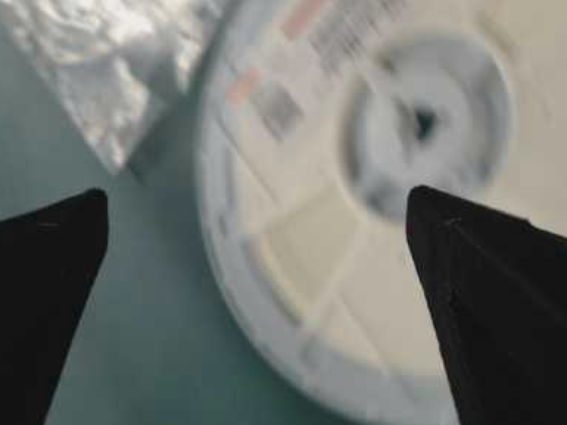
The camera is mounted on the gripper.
Tell me which of the reel @ (442, 134) and the surface at (248, 55) is more distant from the lens.

The surface at (248, 55).

farther from camera: the surface at (178, 91) or the surface at (348, 403)?

The surface at (178, 91).

Camera distance of the surface at (117, 6)?

15 inches.

Based on this photo, what's the distance between the reel @ (442, 134) and the surface at (248, 55)?

3 inches.

Depth-wise, which is further back, the surface at (333, 96) or the surface at (12, 84)?

The surface at (12, 84).

Give me the range from the camera to the surface at (326, 68).

12 inches.

Give me the direct distance from the surface at (348, 403) to the surface at (333, 96).

4 inches.

